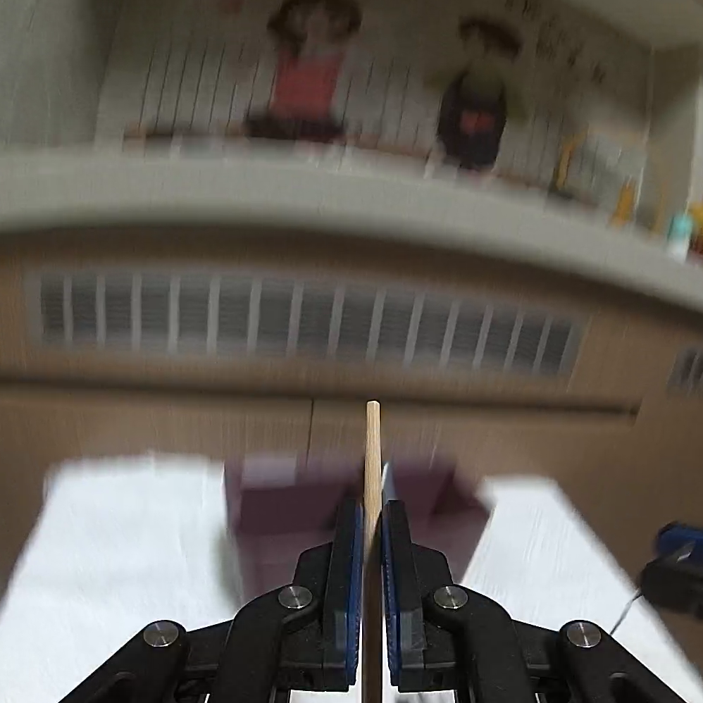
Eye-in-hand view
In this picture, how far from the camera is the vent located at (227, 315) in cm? 38.1
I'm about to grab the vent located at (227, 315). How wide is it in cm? 7.1
